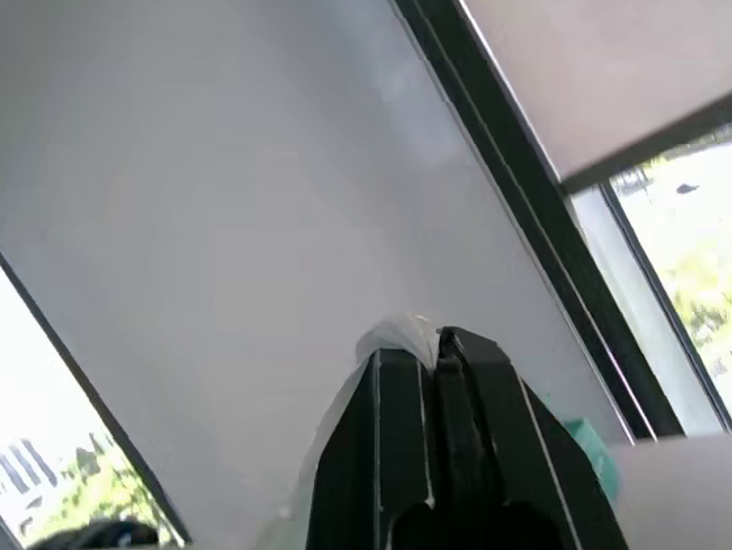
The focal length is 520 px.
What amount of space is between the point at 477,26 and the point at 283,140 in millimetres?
329

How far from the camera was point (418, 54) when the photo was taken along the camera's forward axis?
2.296ft

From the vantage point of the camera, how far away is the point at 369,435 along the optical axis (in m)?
0.07

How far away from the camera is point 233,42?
80.2 cm

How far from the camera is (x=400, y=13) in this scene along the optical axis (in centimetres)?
70.5

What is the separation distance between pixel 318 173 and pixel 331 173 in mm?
22

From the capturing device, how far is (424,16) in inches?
27.05

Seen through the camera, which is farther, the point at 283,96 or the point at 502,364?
the point at 283,96

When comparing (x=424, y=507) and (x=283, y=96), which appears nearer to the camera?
(x=424, y=507)

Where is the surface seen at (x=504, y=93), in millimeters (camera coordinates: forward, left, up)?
(667, -180, 234)

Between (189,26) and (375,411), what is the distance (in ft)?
2.94

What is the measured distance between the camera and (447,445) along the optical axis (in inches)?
2.61

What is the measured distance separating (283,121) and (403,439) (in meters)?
0.79

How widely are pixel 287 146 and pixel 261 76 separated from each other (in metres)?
0.11

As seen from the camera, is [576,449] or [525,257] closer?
[576,449]

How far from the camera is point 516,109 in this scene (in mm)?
668

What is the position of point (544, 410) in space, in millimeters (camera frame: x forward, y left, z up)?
(72, -25, -19)

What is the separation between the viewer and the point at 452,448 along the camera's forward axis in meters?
0.07

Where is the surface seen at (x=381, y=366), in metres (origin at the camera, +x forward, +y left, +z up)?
(0.080, -0.002, -0.014)

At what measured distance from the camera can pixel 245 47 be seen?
0.80 m
